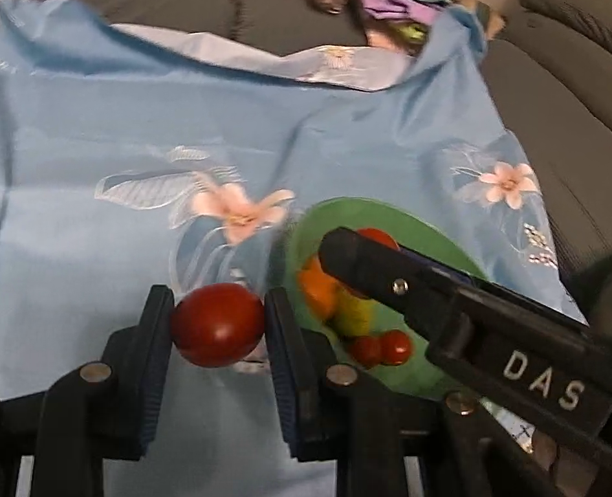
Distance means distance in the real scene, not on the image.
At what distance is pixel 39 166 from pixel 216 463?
0.924 feet

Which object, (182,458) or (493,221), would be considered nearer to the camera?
(182,458)

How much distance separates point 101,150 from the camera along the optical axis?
0.346 m

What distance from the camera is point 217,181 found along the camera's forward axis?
382 mm

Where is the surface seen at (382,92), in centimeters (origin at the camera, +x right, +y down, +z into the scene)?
(14.4, -26.7, 65.2)

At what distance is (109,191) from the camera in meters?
0.284

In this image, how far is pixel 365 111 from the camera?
2.055ft

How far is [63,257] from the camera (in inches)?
10.05

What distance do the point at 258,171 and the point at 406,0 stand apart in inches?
18.05

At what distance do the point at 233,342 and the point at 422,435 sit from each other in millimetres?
57

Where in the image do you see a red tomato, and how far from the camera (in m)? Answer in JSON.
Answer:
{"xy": [218, 324], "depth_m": 0.105}

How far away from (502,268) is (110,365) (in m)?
0.563

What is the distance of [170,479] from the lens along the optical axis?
18.9 centimetres

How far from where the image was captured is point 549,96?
0.742m

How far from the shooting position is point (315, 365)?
8.9cm

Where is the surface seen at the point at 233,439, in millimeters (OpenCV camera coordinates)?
(-39, 120, 223)

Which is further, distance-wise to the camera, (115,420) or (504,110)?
(504,110)

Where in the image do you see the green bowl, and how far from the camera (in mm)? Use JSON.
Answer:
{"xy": [437, 242], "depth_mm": 365}

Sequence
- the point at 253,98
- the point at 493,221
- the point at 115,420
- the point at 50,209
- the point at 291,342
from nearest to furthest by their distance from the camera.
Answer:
the point at 115,420 < the point at 291,342 < the point at 50,209 < the point at 253,98 < the point at 493,221
